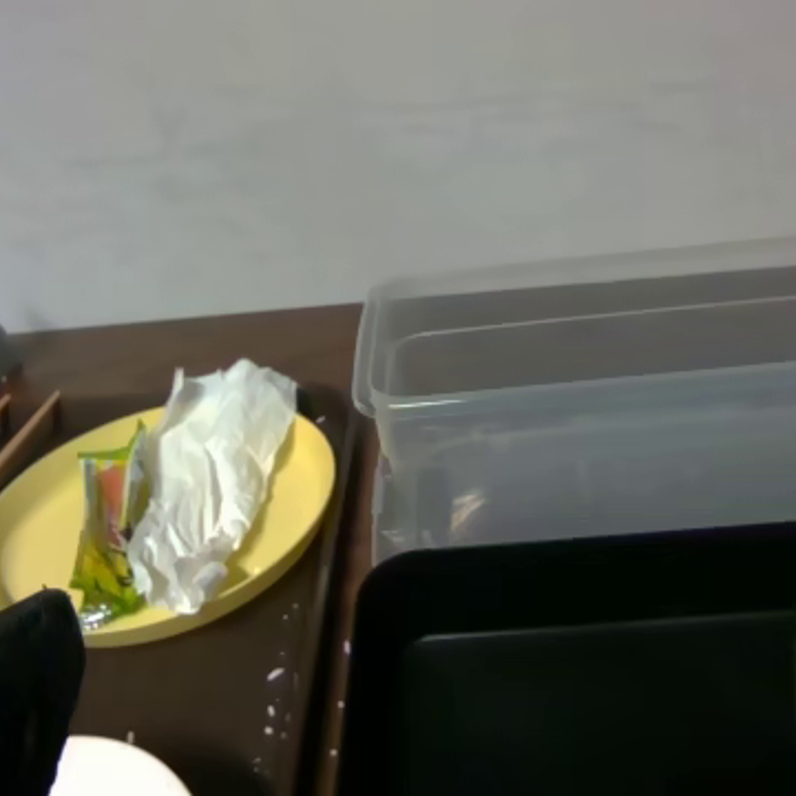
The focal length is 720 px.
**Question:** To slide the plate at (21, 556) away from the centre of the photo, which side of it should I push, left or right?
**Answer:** Right

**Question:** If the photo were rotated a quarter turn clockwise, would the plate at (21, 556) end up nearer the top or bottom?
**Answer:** Top

